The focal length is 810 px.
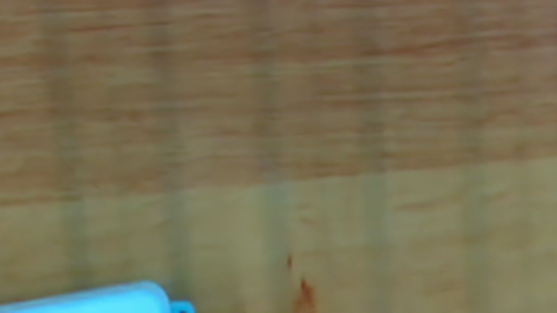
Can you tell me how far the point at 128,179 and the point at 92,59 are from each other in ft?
0.158

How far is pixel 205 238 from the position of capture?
1.050ft

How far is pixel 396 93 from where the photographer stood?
32.3 centimetres

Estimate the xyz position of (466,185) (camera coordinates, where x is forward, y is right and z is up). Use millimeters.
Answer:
(326, 74, -12)

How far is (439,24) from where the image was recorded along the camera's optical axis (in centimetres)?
32.3

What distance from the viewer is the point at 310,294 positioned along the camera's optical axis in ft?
1.062

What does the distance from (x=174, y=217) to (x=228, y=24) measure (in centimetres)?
7.8

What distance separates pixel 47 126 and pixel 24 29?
3.8cm

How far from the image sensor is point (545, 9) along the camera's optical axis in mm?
325

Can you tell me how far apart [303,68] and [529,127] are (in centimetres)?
9.2

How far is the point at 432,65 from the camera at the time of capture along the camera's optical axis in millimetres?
323

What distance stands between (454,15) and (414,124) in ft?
0.144

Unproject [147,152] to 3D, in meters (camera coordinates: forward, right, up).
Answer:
(0.317, -0.051, 0.001)

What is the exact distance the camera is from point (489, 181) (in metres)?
0.327

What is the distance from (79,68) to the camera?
0.314m

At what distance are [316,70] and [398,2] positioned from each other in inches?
1.59

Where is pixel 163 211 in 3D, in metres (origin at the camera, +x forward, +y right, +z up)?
(0.318, -0.045, -0.022)

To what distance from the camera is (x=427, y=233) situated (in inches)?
12.83
